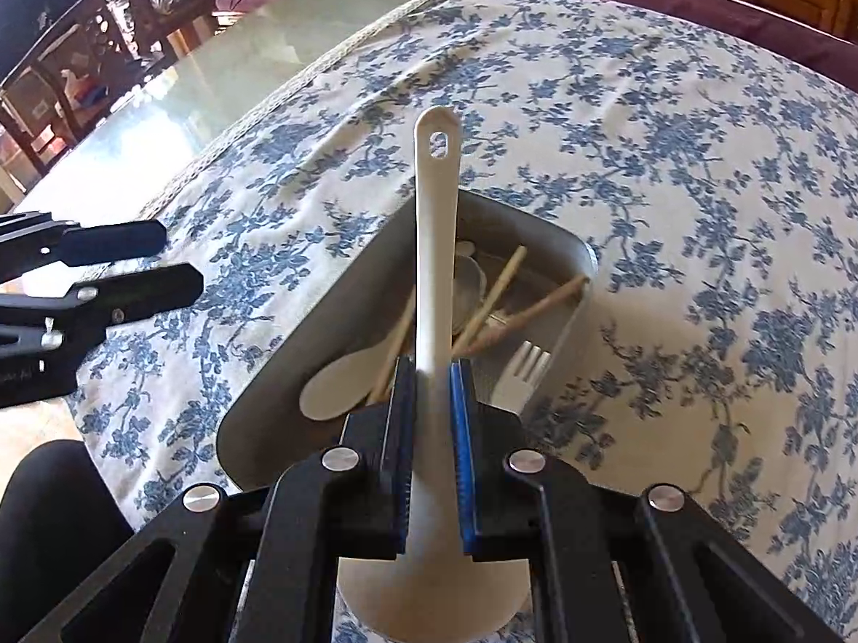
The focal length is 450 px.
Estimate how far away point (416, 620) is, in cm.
8.9
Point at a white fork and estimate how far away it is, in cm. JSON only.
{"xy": [526, 368], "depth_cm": 23.5}
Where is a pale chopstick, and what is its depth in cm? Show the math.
Position in the image: (514, 325)
Edge pixels: (462, 355), (587, 278)
Span in pixels = √((587 − 462)² + (355 − 278)²) = 147 px
Physical span ≈ 8.3 cm
Depth = focal length × physical span ÷ span in pixels = 450 × 8.3 ÷ 147 = 25.4 cm
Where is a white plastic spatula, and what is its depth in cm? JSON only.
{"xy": [429, 598], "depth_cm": 9.1}
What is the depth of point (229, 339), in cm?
29.0
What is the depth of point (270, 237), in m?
0.347
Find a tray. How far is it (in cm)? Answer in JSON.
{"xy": [263, 433], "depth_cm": 22.3}
